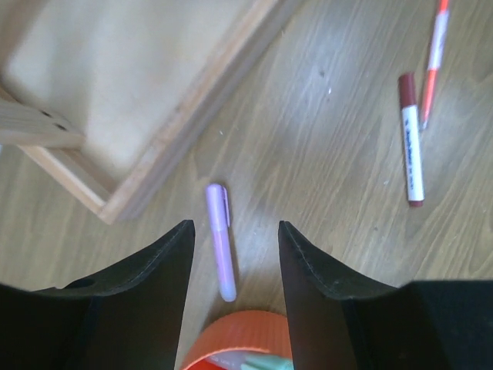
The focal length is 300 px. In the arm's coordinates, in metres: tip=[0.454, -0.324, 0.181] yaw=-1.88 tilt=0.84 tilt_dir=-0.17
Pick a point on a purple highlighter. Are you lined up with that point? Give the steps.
Purple highlighter: at (216, 194)
Going straight down, the gripper lands at: (266, 200)
Gap right in the picture ≈ -0.046 m
Gap up in the picture ≈ 0.007 m
Picture right, in the arm's axes = (cos(yaw), sin(yaw)) = (cos(-1.88), sin(-1.88)) = (-0.304, -0.953)
Picture up, in the arm's axes = (-sin(yaw), cos(yaw)) = (0.953, -0.304)
Move = gap right * picture right + gap up * picture up = -0.046 * (-0.304, -0.953) + 0.007 * (0.953, -0.304) = (0.021, 0.042) m
Target = tip + move = (0.454, -0.324) + (0.021, 0.042) = (0.475, -0.282) m
Distance to move = sqrt(0.021^2 + 0.042^2) = 0.047 m
Lined up (within 0.02 m)? 0.047 >= 0.02, so no
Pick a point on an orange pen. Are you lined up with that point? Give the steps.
Orange pen: at (442, 17)
Going straight down, the gripper lands at: (266, 200)
Gap right in the picture ≈ 0.159 m
Gap up in the picture ≈ 0.165 m
Picture right, in the arm's axes = (cos(yaw), sin(yaw)) = (cos(-1.88), sin(-1.88)) = (-0.304, -0.953)
Picture up, in the arm's axes = (-sin(yaw), cos(yaw)) = (0.953, -0.304)
Move = gap right * picture right + gap up * picture up = 0.159 * (-0.304, -0.953) + 0.165 * (0.953, -0.304) = (0.109, -0.202) m
Target = tip + move = (0.454, -0.324) + (0.109, -0.202) = (0.563, -0.526) m
Distance to move = sqrt(0.109^2 + (-0.202)^2) = 0.230 m
Lined up (within 0.02 m)? 0.230 >= 0.02, so no
